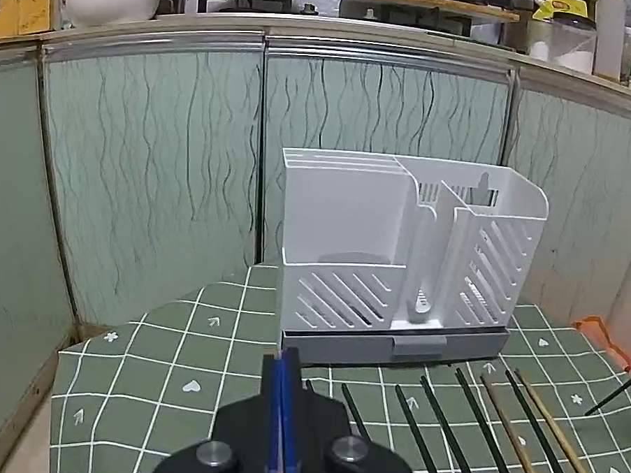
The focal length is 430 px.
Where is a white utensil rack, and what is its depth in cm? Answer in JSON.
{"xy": [404, 256], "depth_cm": 35.3}
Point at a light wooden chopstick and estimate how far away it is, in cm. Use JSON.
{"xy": [571, 454], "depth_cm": 28.8}
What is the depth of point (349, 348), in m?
0.38
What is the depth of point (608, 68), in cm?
64.1
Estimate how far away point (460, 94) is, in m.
0.67
